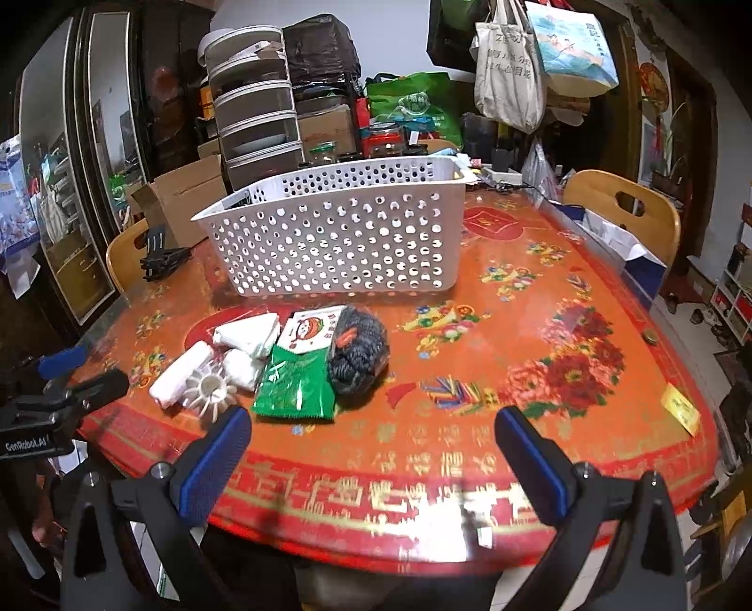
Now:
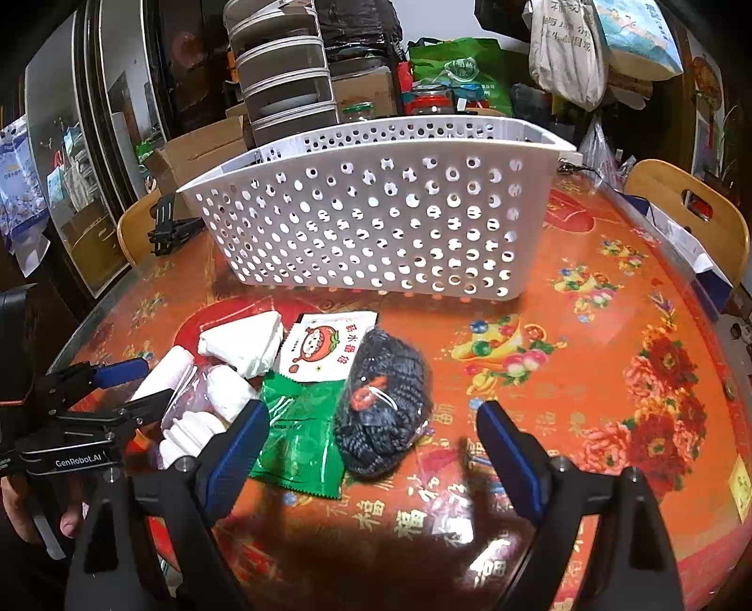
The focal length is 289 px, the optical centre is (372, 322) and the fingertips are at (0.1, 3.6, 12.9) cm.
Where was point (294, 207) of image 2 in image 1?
[284, 234]
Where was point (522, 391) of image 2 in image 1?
[456, 345]
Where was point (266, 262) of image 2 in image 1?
[263, 276]
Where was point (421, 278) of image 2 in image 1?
[379, 280]
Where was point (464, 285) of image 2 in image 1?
[409, 281]
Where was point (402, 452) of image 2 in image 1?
[373, 377]
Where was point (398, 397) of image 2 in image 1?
[365, 337]
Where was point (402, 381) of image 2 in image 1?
[366, 329]
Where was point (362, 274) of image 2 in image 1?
[336, 280]
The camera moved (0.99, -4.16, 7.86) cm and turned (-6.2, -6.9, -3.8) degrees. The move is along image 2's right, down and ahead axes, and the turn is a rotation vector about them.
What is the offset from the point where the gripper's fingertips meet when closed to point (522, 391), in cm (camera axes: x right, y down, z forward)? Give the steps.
Match in image 1: (456, 345)
Lens distortion: too large to triangulate
Estimated depth ≈ 15.4 cm
Right of the camera ≈ 9.0 cm
Down from the camera ≈ 4.1 cm
From the fingertips = (right, down, depth) - fingertips = (9.0, 4.1, 15.4) - (0.1, 3.6, 12.9) = (8.9, 0.5, 2.5) cm
Between the fingers? no
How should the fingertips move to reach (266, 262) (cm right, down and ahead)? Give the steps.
Match in image 1: (263, 276)
Lens distortion: small
Corrected for the turn = (263, 276) rotated by (6.2, 6.9, 3.8) degrees = (303, 240)
Parallax in x = 303 - 266 = 37 px
Pixels from centre = 303 - 372 = -69 px
Depth = (focal length · move right - pixels from centre · move ahead) / parallax = (289 · 0.99 - (-69) · 7.86) / 37 = (286.11 - (-542.34)) / 37 = 828.45 / 37 = 22.4 cm
Right of the camera ≈ -8.8 cm
Down from the camera ≈ -5.0 cm
From the fingertips = (right, down, depth) - fingertips = (-8.8, -5.0, 22.4) - (0.1, 3.6, 12.9) = (-8.9, -8.6, 9.5) cm
Between the fingers? no
